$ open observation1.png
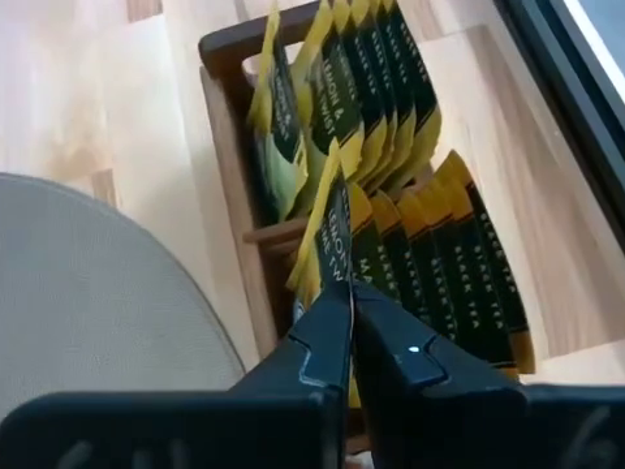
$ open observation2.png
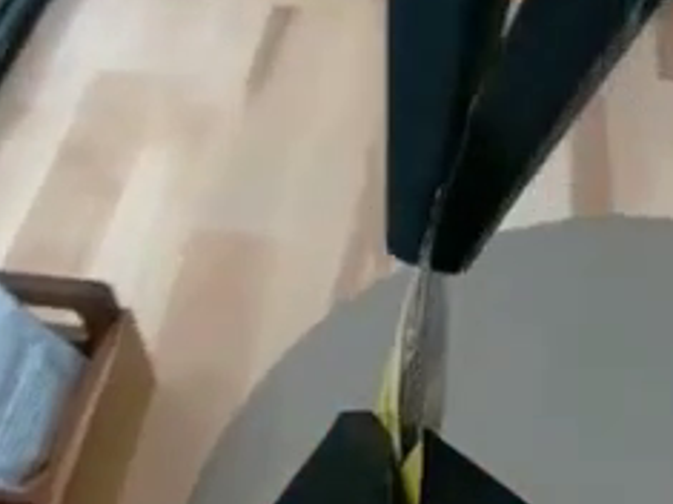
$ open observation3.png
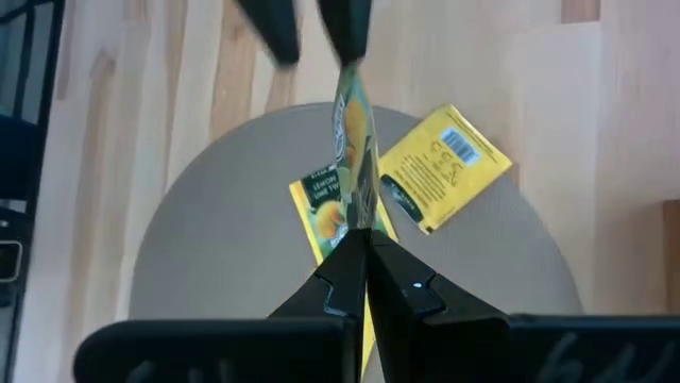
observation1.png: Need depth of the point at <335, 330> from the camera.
Roughly 7.7 cm
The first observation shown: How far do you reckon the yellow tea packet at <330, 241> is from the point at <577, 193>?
Roughly 14.0 cm
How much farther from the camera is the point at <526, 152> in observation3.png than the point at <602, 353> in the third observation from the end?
5.9 cm
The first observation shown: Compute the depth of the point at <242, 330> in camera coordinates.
Roughly 19.8 cm
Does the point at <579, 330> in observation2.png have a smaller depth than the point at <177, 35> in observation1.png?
No
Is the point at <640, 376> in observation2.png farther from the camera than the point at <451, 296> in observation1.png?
Yes
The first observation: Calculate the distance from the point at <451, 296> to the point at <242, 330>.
Roughly 10.9 cm
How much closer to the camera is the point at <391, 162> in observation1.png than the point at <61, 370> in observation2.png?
20.9 cm
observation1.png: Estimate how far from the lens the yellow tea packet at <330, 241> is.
Roughly 12.8 cm
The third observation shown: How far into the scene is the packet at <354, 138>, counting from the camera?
Roughly 11.7 cm
